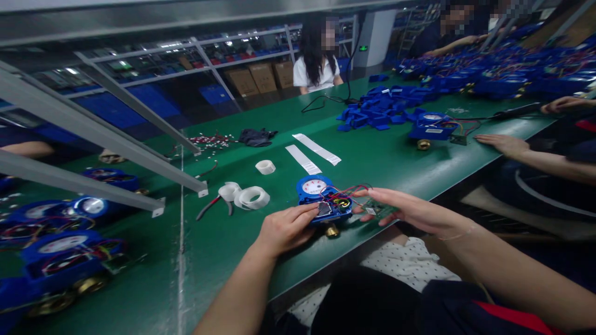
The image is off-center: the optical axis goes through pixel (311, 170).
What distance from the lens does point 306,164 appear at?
520mm

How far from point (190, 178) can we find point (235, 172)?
5.40 inches

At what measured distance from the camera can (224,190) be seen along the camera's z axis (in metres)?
0.436

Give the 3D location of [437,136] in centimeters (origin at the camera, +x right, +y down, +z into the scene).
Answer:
(41.4, -15.0, 47.4)

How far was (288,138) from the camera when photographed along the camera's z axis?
69.2 cm

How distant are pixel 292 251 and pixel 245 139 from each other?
1.970ft

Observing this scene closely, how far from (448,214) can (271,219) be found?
28.4 centimetres

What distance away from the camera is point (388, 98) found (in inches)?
29.16

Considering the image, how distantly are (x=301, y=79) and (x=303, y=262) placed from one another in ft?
5.255

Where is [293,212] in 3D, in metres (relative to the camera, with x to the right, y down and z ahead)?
(-0.033, 0.103, 0.271)

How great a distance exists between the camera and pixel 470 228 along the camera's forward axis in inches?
7.89

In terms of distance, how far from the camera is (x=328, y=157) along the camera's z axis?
1.740 feet

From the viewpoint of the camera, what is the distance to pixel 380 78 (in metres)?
1.127

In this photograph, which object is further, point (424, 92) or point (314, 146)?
point (424, 92)

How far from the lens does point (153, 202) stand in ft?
1.663

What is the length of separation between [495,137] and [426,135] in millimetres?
247

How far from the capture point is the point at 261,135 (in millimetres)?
671

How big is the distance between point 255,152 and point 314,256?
549 mm

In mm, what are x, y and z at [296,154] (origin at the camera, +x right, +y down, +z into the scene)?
(-59, -83, 573)
